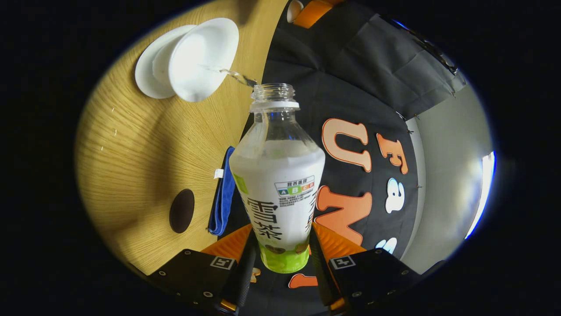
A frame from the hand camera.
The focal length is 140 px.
camera range to the spot at pixel (278, 78):
674 millimetres
the blue towel at (223, 193)-the spot at pixel (278, 68) closer to camera:
The blue towel at (223, 193)
camera distance difference the spot at pixel (370, 149) vs the spot at pixel (346, 198):
139 millimetres
camera proximity the spot at pixel (205, 168) vs the spot at pixel (218, 139):
The spot at pixel (205, 168)
the spot at pixel (397, 176) depth (from camera):
723 millimetres
the blue towel at (223, 193) ↔ the spot at pixel (218, 139) distance:
213 millimetres
